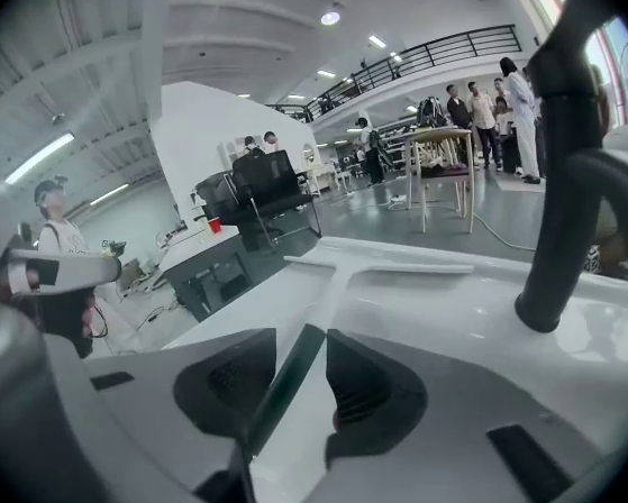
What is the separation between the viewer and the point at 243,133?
10.084 ft

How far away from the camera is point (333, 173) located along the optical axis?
16.077ft

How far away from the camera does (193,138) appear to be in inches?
92.12

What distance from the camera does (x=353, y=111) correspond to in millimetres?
4511

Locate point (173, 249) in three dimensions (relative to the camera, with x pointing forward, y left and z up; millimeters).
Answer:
(913, 924, 4)

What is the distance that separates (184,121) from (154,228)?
3.20 meters

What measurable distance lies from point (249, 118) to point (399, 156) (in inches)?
184.63

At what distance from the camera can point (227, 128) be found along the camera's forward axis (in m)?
2.82

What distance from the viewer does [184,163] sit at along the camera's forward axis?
7.367 feet

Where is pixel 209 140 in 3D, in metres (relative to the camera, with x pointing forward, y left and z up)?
(2.595, 2.034, 2.174)

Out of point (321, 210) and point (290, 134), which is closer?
point (321, 210)

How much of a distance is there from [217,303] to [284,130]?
456.7cm

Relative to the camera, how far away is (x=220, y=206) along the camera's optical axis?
2.04 meters

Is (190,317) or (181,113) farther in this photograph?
(181,113)

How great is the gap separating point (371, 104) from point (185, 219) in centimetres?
585.6

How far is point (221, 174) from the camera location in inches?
79.65

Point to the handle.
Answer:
(282, 384)

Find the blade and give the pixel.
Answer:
(378,264)

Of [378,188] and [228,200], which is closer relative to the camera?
[228,200]
